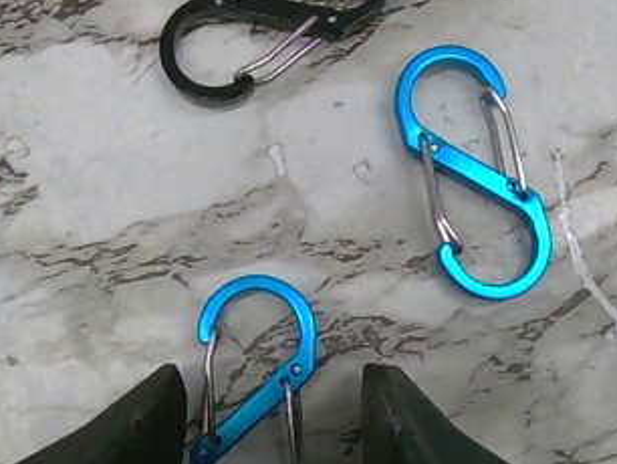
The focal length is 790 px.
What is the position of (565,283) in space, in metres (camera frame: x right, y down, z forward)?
(0.051, 0.010, 0.157)

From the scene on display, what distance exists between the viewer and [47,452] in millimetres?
97

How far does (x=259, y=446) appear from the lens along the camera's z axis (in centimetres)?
15.0

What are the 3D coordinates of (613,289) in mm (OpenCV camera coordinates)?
(61, 12, 157)

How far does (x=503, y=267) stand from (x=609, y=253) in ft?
0.072

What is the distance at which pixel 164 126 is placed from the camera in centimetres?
16.1

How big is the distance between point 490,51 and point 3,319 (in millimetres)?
112

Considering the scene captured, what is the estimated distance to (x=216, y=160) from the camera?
0.524 feet

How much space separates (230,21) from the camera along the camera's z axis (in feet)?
0.539

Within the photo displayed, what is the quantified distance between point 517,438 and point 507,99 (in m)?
0.068

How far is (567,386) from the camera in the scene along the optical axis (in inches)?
6.03

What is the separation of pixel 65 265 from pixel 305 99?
5.8cm

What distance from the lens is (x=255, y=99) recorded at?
16.2 cm

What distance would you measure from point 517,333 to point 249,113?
69 millimetres

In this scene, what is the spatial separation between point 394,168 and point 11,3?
3.36 inches

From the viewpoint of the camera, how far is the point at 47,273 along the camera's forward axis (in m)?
0.155

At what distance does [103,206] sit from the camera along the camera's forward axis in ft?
0.516

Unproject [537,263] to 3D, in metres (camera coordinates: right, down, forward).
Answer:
(0.044, 0.006, 0.152)
